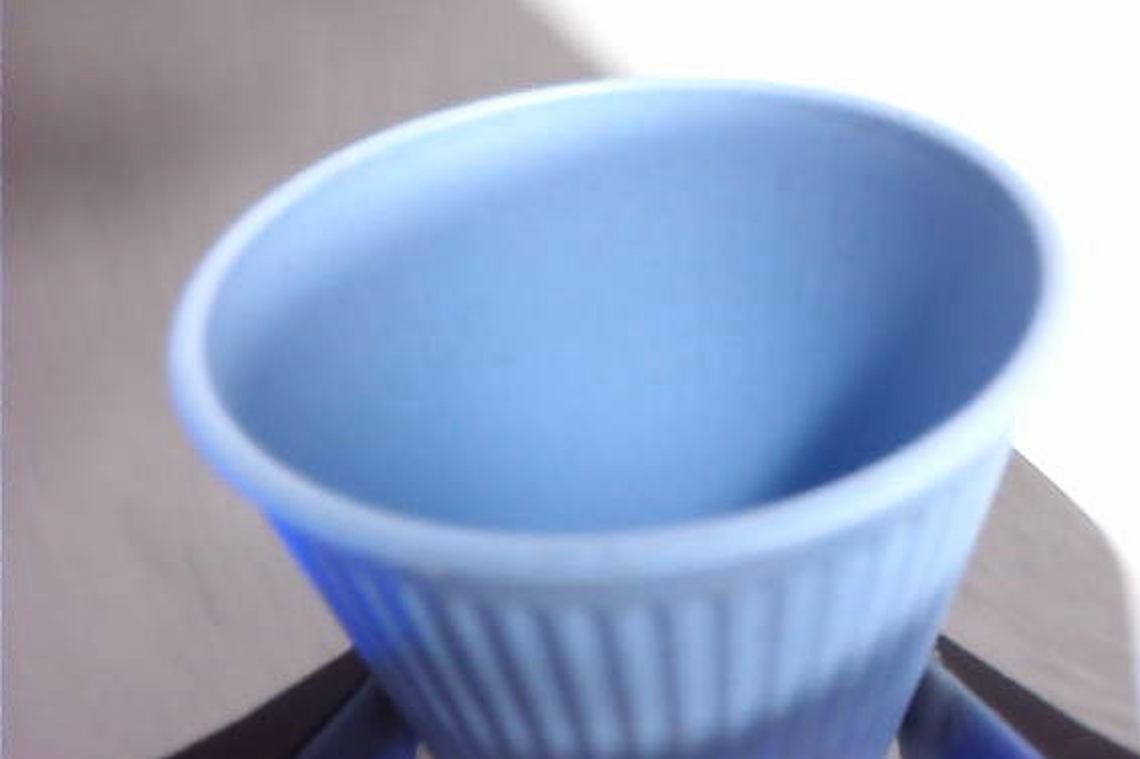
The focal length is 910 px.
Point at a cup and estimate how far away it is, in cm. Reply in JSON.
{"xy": [627, 488], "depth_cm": 14.2}
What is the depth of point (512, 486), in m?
0.134
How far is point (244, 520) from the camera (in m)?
0.348
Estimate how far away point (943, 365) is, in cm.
10.1
